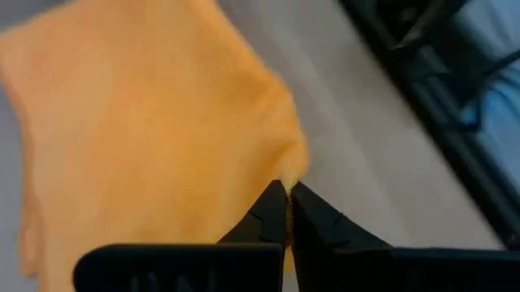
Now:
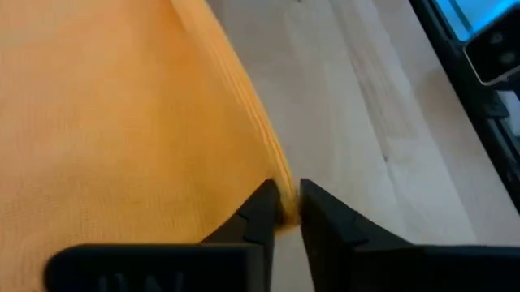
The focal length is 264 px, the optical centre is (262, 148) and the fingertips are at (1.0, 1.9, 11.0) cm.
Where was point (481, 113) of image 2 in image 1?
[405, 76]
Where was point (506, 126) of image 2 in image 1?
[433, 84]
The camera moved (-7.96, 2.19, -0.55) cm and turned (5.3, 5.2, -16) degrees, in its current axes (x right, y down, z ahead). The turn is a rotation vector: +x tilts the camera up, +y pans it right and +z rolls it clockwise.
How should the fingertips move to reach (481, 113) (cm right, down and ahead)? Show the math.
In image 1: (405, 76)
Lens distortion: small
Without the rotation = (405, 76) rotated by (-5.3, -5.2, 16) degrees = (384, 140)
Parallax in x = 384 - 481 = -97 px
Pixels from centre = 384 - 262 = 122 px
Depth = (focal length * move right - pixels from centre * move ahead) / parallax = (264 * (-7.96) - 122 * (-0.55)) / (-97) = (-2101.44 - (-67.1)) / (-97) = -2034.34 / (-97) = 21.0 cm
Right of the camera: about 17.7 cm
Down from the camera: about -2.9 cm
From the fingertips = (right, down, depth) - fingertips = (17.7, -2.9, 21.0) - (1.0, 1.9, 11.0) = (16.7, -4.8, 10.0) cm
Between the fingers? no
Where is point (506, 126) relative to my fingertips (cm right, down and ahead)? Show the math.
In image 1: (433, 84)
Lens distortion: small
Without the rotation = (433, 84) rotated by (-5.3, -5.2, 16) degrees = (406, 155)
Parallax in x = 406 - 506 = -100 px
Pixels from centre = 406 - 262 = 144 px
Depth = (focal length * move right - pixels from centre * move ahead) / parallax = (264 * (-7.96) - 144 * (-0.55)) / (-100) = (-2101.44 - (-79.2)) / (-100) = -2022.24 / (-100) = 20.2 cm
Right of the camera: about 19.0 cm
Down from the camera: about -1.7 cm
From the fingertips = (right, down, depth) - fingertips = (19.0, -1.7, 20.2) - (1.0, 1.9, 11.0) = (18.0, -3.6, 9.2) cm
Between the fingers? no
